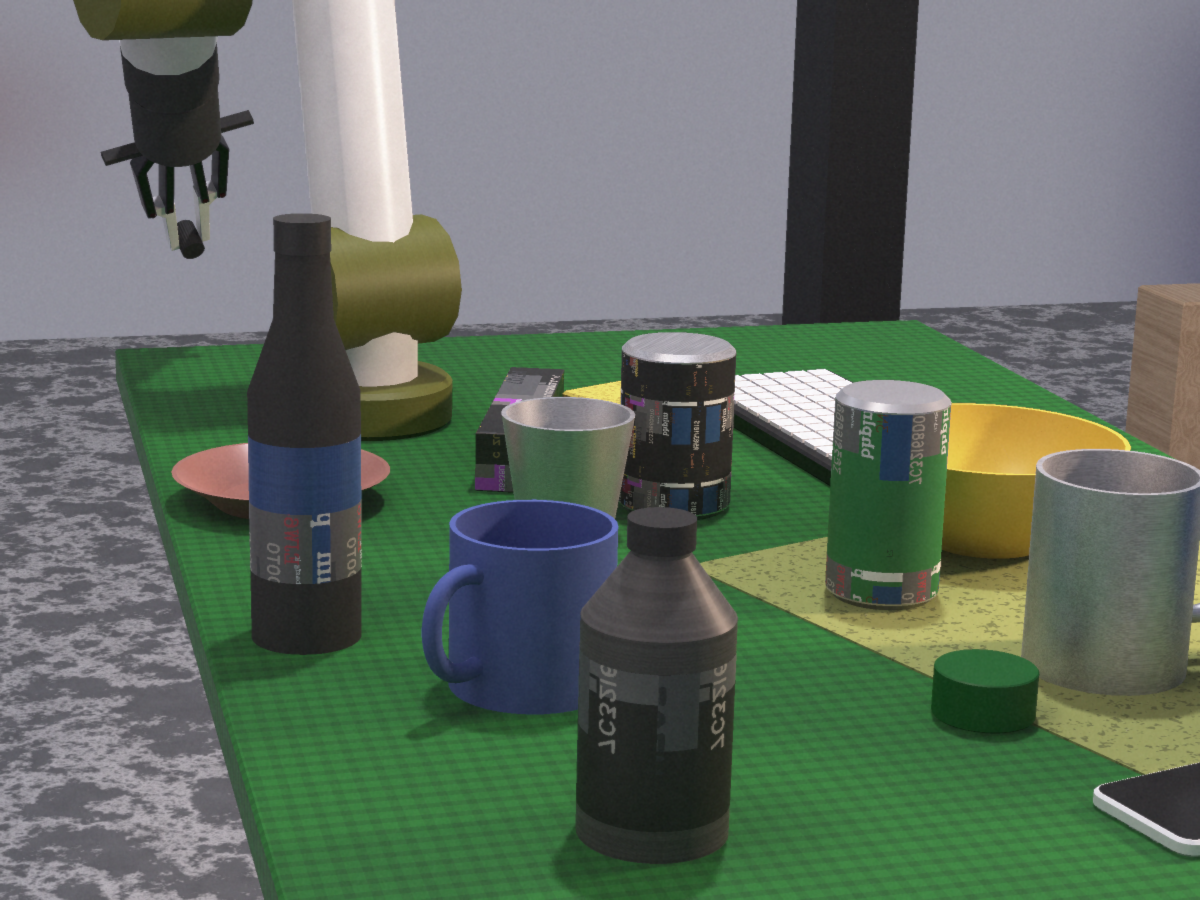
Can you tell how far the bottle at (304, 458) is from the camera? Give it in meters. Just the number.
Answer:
1.18
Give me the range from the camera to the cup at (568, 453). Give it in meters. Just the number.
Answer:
1.38
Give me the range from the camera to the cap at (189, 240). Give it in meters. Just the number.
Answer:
1.89
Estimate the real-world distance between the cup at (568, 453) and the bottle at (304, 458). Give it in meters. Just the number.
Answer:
0.24
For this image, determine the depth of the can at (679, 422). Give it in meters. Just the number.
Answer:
1.44
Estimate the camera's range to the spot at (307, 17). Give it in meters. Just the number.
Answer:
1.60
